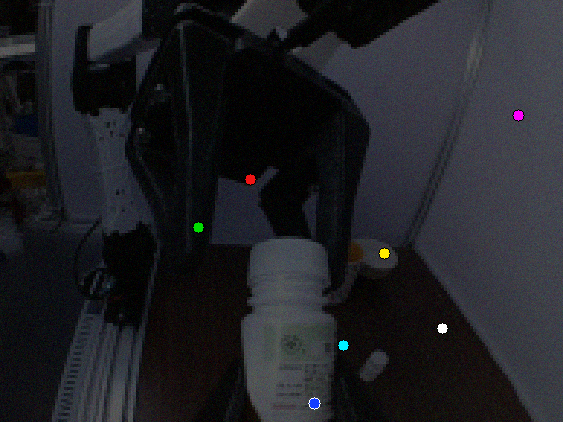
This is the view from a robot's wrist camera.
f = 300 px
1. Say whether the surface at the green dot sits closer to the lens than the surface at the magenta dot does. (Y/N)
Y
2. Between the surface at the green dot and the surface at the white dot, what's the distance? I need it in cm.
67.1
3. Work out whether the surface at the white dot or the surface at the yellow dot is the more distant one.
surface at the yellow dot
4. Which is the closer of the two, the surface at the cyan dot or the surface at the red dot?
surface at the red dot
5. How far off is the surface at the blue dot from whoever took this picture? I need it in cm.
6.8
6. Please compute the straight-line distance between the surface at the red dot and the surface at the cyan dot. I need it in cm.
45.6
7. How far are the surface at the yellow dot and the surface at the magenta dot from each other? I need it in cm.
47.6
